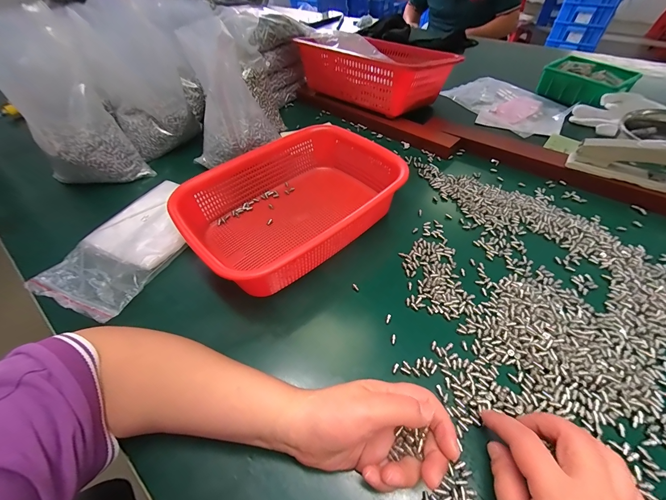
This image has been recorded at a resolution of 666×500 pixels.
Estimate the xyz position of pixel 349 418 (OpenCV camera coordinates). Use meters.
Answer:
(0.012, 0.117, 0.203)

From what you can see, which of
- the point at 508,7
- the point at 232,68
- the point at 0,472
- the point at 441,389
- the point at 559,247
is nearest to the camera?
the point at 0,472

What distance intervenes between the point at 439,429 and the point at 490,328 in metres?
0.137

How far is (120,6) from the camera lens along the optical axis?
0.514 meters

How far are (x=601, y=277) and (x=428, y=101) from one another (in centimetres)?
45.8

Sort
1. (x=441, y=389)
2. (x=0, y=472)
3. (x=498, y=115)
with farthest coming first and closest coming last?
(x=498, y=115) > (x=441, y=389) > (x=0, y=472)

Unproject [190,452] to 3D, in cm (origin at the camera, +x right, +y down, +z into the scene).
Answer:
(-12.5, 17.7, 25.5)

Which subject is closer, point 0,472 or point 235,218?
point 0,472

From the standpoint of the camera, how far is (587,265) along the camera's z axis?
35.5cm

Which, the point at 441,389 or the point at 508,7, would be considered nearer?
the point at 441,389

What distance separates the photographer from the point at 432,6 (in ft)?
4.678

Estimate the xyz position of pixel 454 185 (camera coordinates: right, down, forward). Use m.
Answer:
(0.193, -0.102, 0.461)

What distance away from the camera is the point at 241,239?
1.360ft

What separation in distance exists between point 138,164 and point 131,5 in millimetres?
279

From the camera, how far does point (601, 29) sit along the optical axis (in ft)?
5.774

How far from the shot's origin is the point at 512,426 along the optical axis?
0.715 feet

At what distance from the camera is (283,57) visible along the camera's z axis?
1.977 ft

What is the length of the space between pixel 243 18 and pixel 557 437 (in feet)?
2.142

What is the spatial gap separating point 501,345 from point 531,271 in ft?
0.375

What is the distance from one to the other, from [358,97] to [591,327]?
1.679 ft

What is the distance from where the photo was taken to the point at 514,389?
0.272 metres

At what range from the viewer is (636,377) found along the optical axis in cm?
27.0

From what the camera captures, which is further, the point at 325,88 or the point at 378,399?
the point at 325,88
